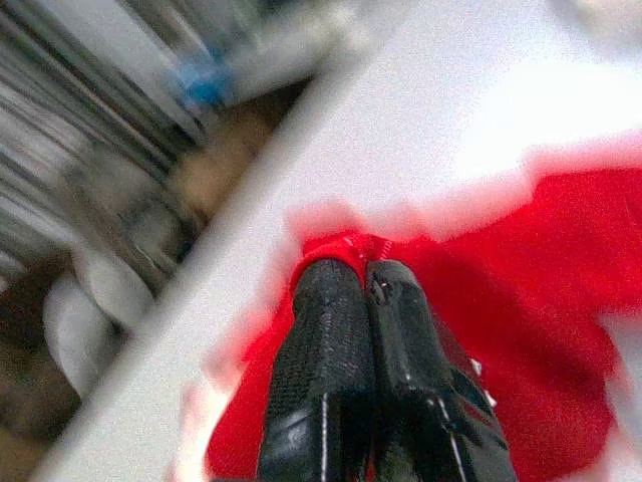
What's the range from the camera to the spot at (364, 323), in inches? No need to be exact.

3 in

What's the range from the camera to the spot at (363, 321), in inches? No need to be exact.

3 in

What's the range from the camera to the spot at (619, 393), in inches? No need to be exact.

8 in

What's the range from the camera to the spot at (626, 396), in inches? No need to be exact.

8 in

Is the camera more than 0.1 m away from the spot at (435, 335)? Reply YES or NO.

NO

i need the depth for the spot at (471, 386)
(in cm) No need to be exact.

6 cm

